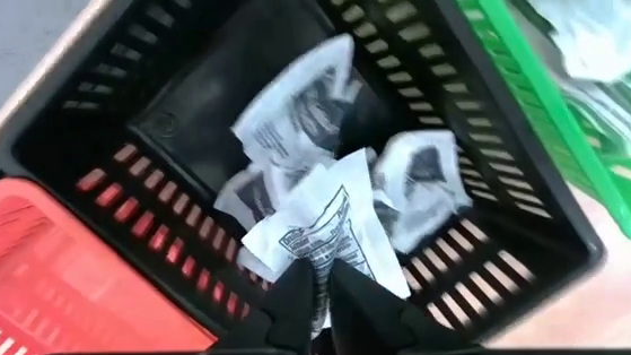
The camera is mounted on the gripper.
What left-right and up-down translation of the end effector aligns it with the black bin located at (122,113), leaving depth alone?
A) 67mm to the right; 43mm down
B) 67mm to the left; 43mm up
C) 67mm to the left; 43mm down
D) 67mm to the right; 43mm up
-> B
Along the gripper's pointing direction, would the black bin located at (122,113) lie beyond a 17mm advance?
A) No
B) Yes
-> B
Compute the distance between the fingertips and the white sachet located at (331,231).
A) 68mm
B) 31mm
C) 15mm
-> C
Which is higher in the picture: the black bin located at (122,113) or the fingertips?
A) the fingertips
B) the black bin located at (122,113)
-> B
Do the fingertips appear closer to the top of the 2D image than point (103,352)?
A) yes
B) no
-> A
